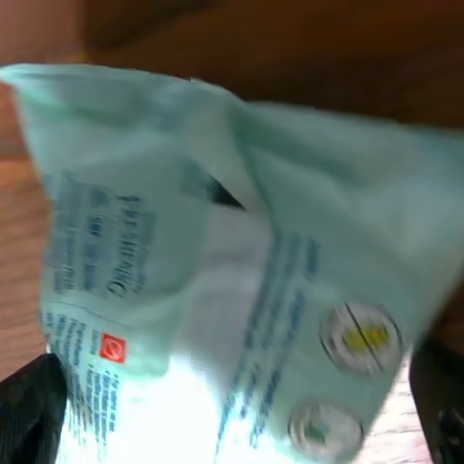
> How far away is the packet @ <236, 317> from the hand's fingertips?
approx 2.5cm
